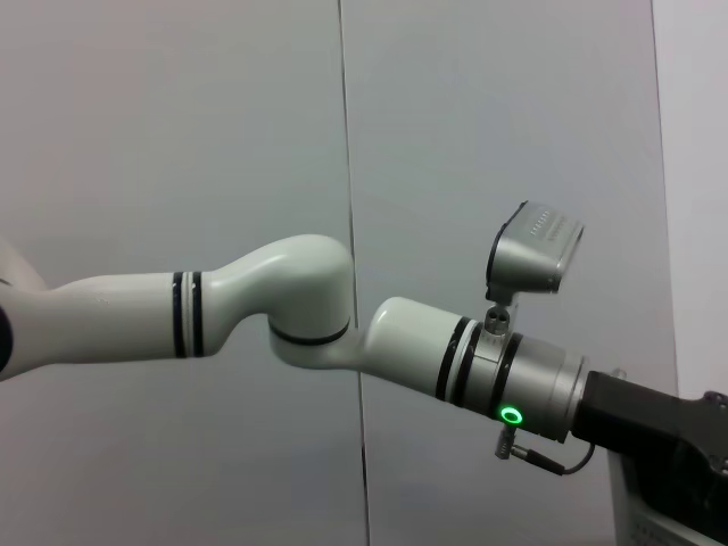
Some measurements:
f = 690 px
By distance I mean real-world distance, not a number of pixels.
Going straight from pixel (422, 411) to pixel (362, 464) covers 0.09 meters.
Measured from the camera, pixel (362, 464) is 0.76 meters away.
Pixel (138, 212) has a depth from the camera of 0.74 meters.
